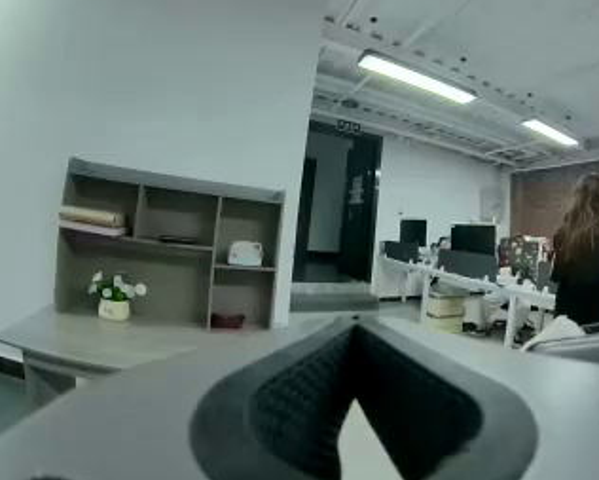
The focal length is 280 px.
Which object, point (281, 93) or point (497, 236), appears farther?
point (497, 236)

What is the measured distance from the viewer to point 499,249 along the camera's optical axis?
212.8 cm

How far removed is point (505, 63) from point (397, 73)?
3.970 ft

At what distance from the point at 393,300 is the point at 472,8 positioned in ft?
12.438

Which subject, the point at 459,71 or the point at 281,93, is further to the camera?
the point at 459,71

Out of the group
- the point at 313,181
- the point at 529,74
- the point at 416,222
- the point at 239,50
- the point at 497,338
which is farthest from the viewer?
the point at 313,181

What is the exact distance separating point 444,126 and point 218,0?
3536mm

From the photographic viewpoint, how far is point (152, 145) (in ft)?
3.534

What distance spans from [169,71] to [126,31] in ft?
0.963

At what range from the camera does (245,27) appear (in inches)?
43.14

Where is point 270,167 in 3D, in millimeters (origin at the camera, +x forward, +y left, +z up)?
(1211, 132, 308)

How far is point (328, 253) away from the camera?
468.1 cm

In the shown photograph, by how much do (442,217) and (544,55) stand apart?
2862mm

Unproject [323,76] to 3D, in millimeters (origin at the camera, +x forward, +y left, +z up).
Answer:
(2487, -195, 1594)

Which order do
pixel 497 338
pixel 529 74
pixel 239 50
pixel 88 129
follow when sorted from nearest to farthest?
pixel 88 129, pixel 239 50, pixel 529 74, pixel 497 338

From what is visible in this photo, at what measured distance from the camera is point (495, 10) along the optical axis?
1283mm

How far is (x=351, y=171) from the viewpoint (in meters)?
4.345

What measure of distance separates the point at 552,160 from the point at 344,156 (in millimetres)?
3617

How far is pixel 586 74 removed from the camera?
1565 millimetres

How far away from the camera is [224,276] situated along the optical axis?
1208 millimetres

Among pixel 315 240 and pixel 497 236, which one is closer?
pixel 497 236

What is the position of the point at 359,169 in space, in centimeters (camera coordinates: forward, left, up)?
(417.6, -90.3, 106.5)

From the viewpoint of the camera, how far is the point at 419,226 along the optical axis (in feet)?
10.669
